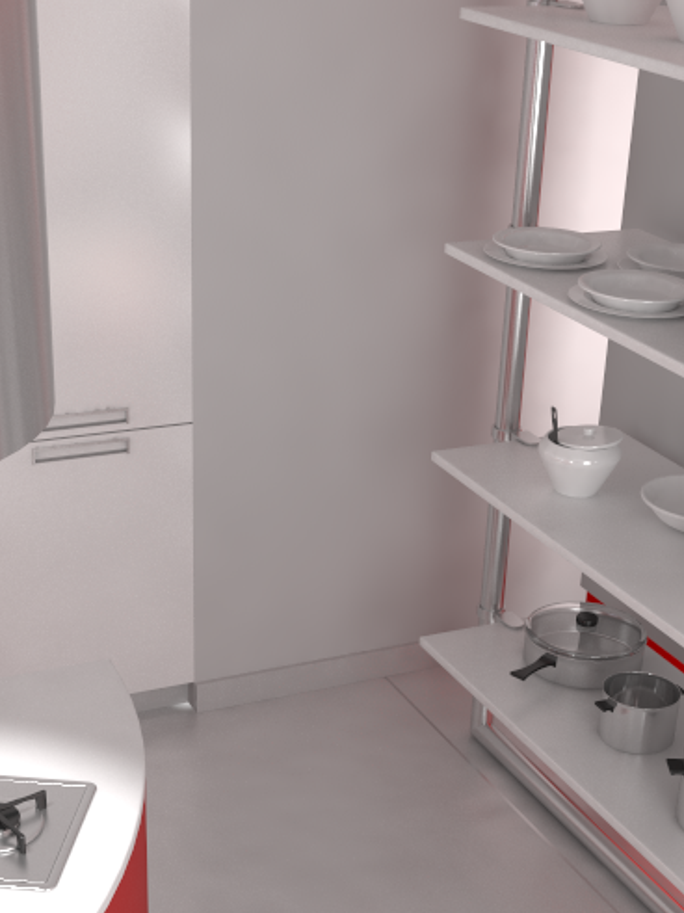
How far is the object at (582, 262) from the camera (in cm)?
370.8
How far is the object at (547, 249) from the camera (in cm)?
370.2
